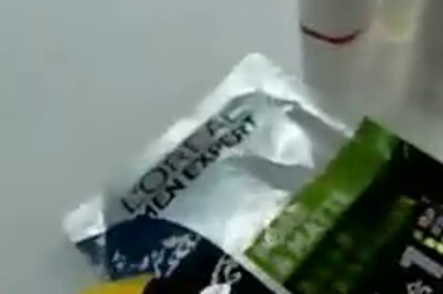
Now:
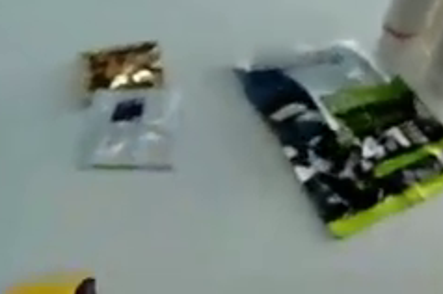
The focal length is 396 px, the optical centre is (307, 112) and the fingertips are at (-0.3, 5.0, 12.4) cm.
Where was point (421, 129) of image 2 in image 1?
out of view
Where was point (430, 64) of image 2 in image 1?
[412, 61]
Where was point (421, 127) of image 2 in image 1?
out of view
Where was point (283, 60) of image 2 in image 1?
[153, 178]
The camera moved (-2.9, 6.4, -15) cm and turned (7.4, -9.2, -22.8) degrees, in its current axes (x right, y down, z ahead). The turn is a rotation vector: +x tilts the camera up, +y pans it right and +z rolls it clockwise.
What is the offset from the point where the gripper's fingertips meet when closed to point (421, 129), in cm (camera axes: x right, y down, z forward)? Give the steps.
Match in image 1: out of view, so can't triangulate
Depth by eye ≈ 26.7 cm
Right of the camera ≈ 7.9 cm
Down from the camera ≈ 1.2 cm
Offset = (right, down, depth) - fingertips = (7.9, 1.2, 26.7) - (-0.3, 5.0, 12.4) = (8.2, -3.8, 14.3) cm
Between the fingers? no
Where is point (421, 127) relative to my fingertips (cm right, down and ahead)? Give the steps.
Match in image 1: out of view, so can't triangulate
Depth by eye ≈ 26.8 cm
Right of the camera ≈ 8.0 cm
Down from the camera ≈ 1.0 cm
Offset = (right, down, depth) - fingertips = (8.0, 1.0, 26.8) - (-0.3, 5.0, 12.4) = (8.3, -4.0, 14.4) cm
Between the fingers? no
